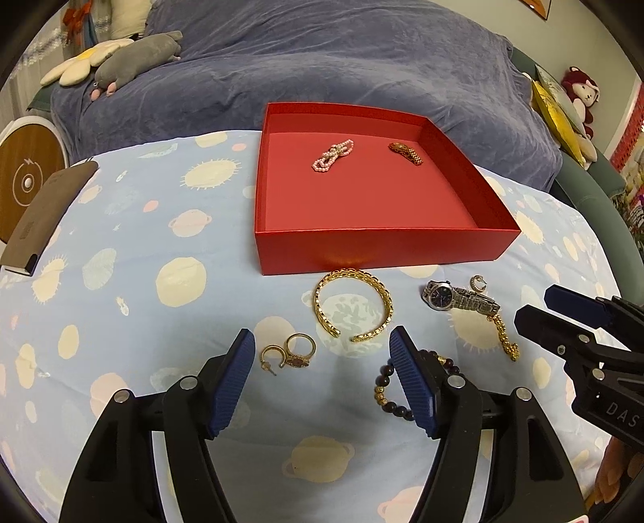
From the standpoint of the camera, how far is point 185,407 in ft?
0.197

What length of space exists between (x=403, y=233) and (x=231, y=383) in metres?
0.140

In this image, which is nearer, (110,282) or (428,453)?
(428,453)

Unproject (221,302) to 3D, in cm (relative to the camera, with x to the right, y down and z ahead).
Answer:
(-7.4, 2.3, 17.1)

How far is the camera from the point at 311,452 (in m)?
0.123

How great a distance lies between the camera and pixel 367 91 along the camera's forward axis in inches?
23.13

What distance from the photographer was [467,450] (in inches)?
1.71

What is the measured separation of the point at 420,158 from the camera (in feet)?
0.990

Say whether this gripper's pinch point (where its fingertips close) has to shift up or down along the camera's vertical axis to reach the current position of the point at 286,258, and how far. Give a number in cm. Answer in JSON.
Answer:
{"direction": "up", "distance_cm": 4.3}

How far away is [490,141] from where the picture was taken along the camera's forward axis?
0.664 metres

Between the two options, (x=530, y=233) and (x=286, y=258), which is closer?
(x=286, y=258)

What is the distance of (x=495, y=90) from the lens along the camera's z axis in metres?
0.738

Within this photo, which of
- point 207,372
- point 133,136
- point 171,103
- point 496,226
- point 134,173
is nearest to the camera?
point 207,372

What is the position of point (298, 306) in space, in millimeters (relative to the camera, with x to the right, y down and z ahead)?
(-18, 26, 177)

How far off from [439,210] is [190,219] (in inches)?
10.30

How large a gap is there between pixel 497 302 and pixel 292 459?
22.1cm

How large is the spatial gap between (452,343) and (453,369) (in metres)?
0.022

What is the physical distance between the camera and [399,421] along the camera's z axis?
0.455 ft

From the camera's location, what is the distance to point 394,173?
283 mm

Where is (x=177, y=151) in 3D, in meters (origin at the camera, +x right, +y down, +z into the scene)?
(-0.199, -0.163, 0.270)

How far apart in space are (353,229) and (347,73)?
27.95 inches

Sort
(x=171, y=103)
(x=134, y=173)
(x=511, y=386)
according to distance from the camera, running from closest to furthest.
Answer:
(x=511, y=386), (x=134, y=173), (x=171, y=103)

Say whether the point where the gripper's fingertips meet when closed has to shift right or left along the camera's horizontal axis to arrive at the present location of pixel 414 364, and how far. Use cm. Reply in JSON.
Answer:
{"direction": "right", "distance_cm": 3.5}

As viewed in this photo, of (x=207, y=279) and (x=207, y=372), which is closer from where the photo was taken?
(x=207, y=372)

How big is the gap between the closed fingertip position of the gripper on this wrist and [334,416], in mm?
58

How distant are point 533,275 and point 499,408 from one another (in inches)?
10.28

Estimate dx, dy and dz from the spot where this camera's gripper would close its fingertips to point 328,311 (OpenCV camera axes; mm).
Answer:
(4, -5, 48)
